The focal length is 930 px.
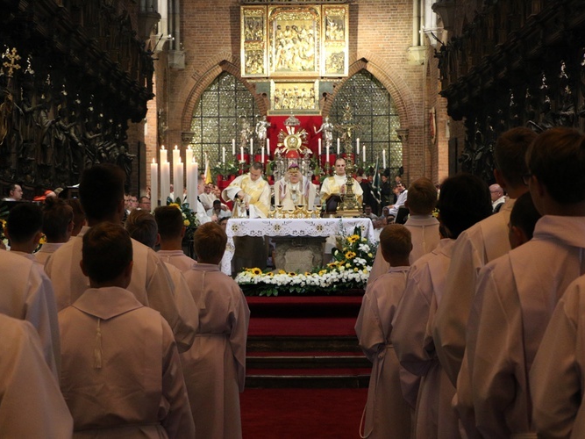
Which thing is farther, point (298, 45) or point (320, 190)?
point (298, 45)

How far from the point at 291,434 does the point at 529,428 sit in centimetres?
419

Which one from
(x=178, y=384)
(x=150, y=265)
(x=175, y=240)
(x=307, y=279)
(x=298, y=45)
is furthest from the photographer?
(x=298, y=45)

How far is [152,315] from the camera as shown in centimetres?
329

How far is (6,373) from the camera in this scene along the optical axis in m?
1.79

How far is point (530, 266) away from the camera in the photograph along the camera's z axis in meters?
2.68

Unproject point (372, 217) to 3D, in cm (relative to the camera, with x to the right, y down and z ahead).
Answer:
(170, -5, 1984)

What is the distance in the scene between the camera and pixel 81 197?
400cm

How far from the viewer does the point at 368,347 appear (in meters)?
5.32

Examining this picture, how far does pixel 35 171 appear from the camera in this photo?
1359 cm

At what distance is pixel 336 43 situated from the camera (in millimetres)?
27730

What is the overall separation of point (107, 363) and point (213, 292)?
83.7 inches

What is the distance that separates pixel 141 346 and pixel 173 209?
7.13 feet

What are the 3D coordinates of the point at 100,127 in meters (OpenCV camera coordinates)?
(-3.76, -1.79, 18.14)

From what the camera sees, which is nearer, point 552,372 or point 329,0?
point 552,372

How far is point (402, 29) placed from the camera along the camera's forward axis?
2832 centimetres

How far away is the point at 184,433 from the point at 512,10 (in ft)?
45.7

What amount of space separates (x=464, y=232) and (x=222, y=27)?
2576 centimetres

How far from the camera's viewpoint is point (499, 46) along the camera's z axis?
52.7ft

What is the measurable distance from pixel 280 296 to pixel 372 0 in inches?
720

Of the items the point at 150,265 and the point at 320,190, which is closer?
the point at 150,265

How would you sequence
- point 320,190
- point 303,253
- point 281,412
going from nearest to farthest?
1. point 281,412
2. point 303,253
3. point 320,190

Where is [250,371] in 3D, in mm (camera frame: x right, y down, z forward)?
(-405, 1462, 8919)
